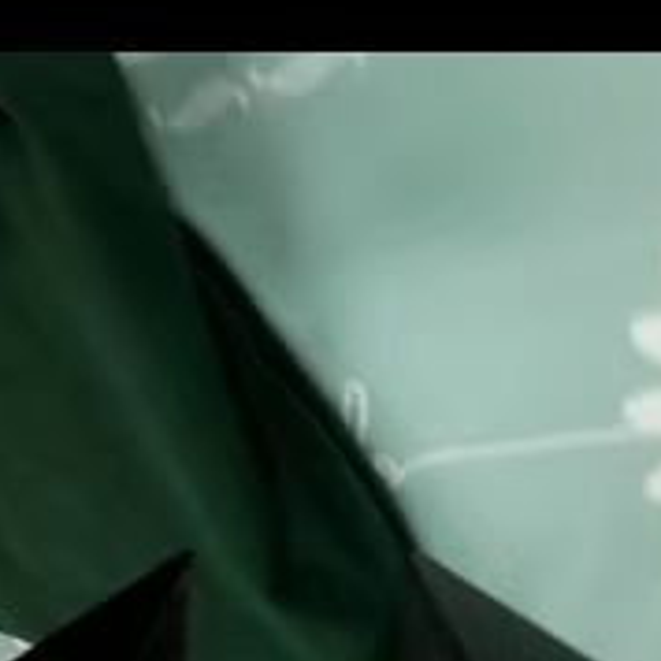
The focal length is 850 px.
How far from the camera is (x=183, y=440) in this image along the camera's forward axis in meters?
0.27

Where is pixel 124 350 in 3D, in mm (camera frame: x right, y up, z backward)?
(-66, -6, -270)

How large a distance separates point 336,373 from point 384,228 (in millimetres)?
47

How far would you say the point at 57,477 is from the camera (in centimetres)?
31.3

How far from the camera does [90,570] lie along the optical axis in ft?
1.06

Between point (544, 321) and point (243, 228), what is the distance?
9.2 cm

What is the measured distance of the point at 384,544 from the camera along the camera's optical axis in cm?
26.8

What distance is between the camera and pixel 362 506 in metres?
0.27

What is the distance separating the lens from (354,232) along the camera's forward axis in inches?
9.64

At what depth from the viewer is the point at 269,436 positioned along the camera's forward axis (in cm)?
27.0

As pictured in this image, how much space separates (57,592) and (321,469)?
0.458 ft

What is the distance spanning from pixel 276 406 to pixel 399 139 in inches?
3.54

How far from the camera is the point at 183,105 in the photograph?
0.26 m

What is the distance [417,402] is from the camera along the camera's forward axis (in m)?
0.25

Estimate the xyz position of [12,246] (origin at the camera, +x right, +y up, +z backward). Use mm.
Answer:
(-107, 28, -286)

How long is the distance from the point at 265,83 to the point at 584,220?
95mm

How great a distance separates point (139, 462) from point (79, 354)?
4.2 centimetres

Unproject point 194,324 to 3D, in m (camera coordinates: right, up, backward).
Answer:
(-0.042, 0.002, -0.265)
